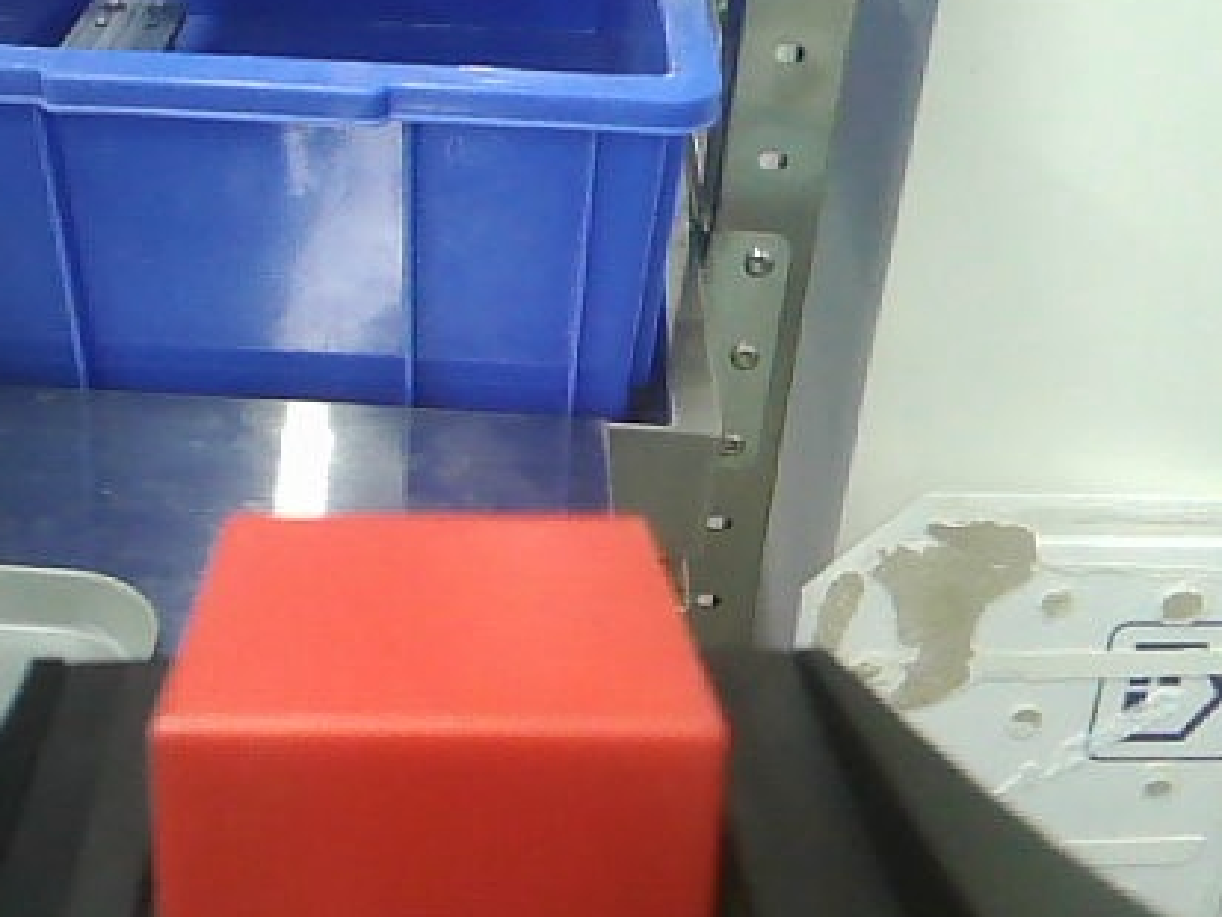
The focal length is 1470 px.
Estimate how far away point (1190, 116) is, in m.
0.72
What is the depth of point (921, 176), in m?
0.75
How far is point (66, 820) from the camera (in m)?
0.09
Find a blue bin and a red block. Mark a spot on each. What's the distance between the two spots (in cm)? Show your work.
Blue bin: at (389, 176), depth ~ 53.4 cm
Red block: at (442, 738), depth ~ 7.9 cm
Gap across the image ~ 8.8 cm
Depth gap = 53.4 - 7.9 = 45.5 cm
Straight-line distance = sqrt(gap across the image**2 + depth gap**2) = sqrt(8.8**2 + 45.5**2) = 46.3 cm
